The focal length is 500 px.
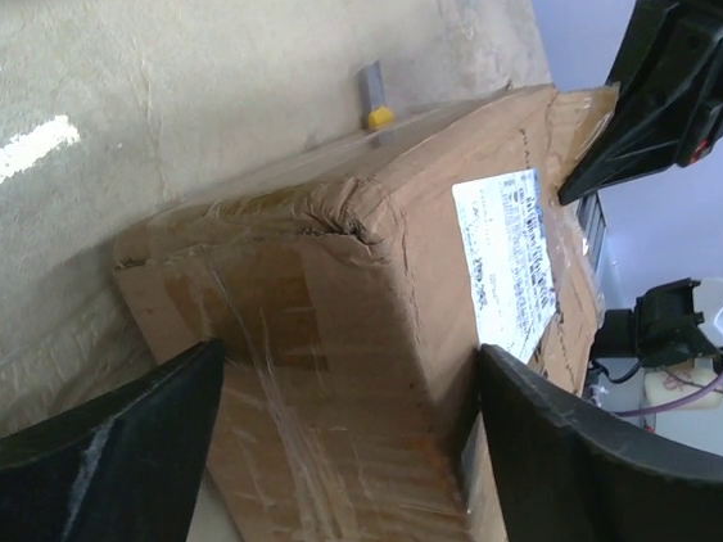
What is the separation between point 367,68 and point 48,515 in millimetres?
307

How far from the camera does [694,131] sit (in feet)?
0.97

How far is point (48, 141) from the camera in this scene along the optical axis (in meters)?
0.17

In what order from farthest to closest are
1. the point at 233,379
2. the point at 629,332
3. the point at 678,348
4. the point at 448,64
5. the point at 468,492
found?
the point at 629,332, the point at 678,348, the point at 448,64, the point at 233,379, the point at 468,492

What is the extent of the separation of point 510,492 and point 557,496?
3.1 cm

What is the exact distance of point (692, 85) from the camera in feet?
0.91

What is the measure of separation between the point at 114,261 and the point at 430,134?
0.12 metres

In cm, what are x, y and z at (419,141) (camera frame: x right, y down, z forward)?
(1.7, -3.7, 14.5)

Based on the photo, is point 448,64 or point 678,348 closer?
point 448,64

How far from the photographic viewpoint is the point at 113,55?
0.19m

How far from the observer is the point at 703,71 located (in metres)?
0.27

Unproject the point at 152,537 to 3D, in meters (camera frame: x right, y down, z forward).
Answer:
(-0.042, 0.053, 0.100)

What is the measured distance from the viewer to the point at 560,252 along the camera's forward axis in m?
0.26

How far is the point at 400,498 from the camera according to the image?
0.441 ft

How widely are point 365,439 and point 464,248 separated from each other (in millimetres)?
60

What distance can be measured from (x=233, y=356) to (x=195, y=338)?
15 millimetres

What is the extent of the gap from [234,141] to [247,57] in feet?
0.15

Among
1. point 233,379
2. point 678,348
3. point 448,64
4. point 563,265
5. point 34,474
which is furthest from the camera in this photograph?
point 678,348

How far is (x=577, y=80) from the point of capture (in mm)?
724

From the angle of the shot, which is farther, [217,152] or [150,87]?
[217,152]

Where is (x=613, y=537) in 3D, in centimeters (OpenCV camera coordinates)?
(3.3, 3.5, 6.4)

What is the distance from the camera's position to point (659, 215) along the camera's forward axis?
2.630ft

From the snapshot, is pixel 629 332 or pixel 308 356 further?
pixel 629 332
